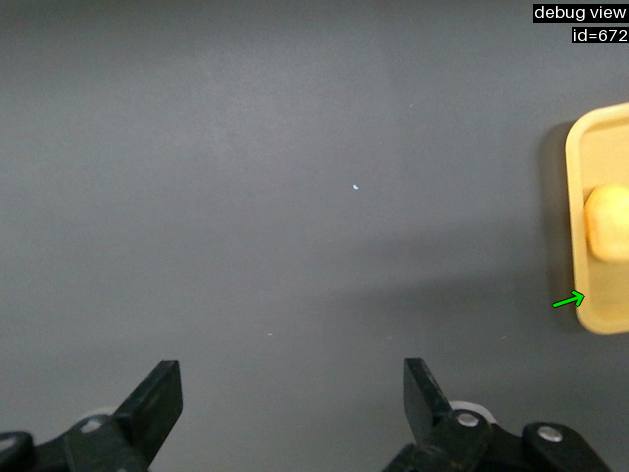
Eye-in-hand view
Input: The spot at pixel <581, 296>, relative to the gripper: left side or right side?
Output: Right
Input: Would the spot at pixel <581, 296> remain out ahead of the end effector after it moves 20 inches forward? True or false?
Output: False
